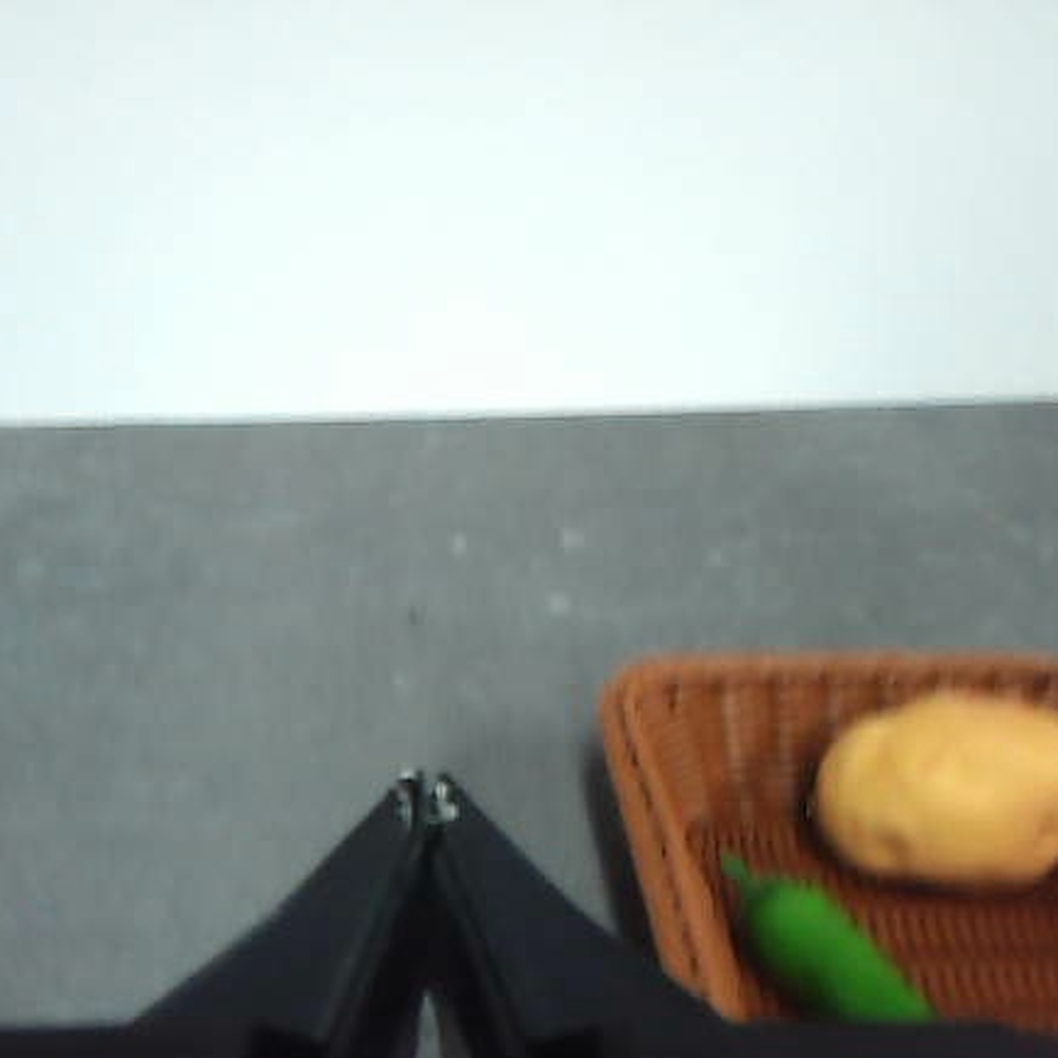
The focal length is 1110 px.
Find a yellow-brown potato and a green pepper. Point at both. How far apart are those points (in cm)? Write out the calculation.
Yellow-brown potato: at (954, 788), depth ≈ 35.3 cm
Green pepper: at (812, 951), depth ≈ 32.6 cm
Offset in the image plane ≈ 6.9 cm
Depth offset = 35.3 − 32.6 = 2.7 cm
Distance = √(offset in the image plane² + depth offset²) = √(6.9² + 2.7²) = 7.4 cm
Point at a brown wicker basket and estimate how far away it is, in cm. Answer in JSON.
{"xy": [714, 739], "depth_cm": 41.8}
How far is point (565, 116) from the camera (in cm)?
69.9
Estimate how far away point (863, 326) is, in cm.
78.4
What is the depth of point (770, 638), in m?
0.544
